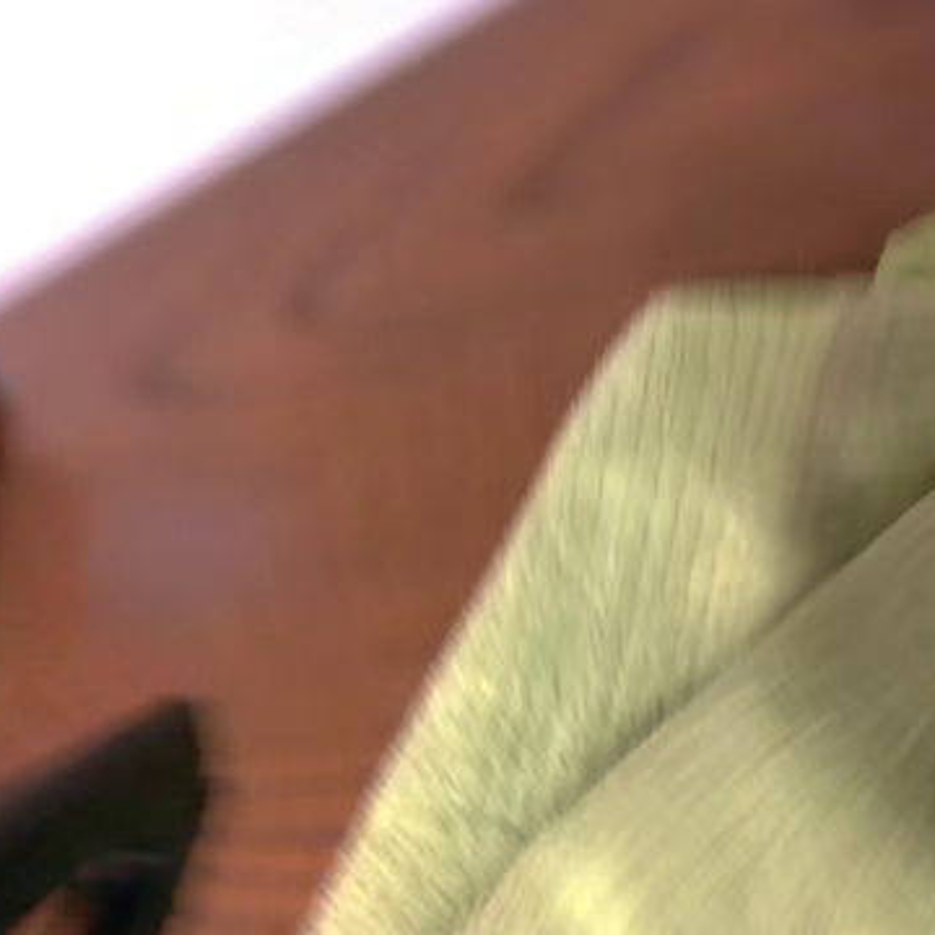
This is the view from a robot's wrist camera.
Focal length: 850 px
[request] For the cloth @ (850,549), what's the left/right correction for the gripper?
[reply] Right by 2.6in.
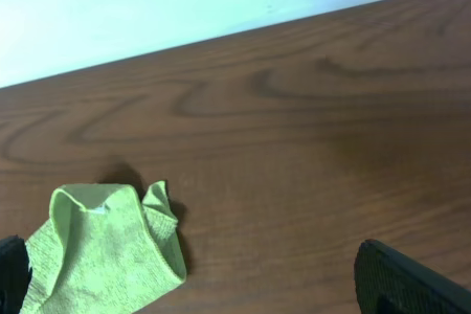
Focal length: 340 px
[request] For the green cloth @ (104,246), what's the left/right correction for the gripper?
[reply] Left by 3.2in.
